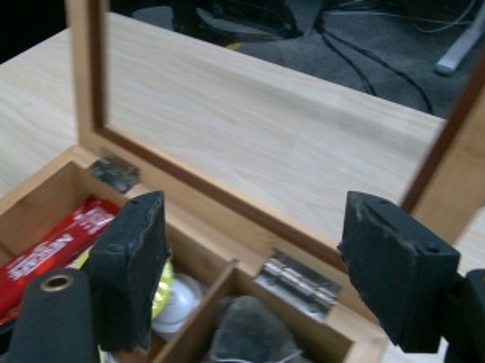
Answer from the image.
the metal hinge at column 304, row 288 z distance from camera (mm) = 175
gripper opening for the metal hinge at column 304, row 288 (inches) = 0.8
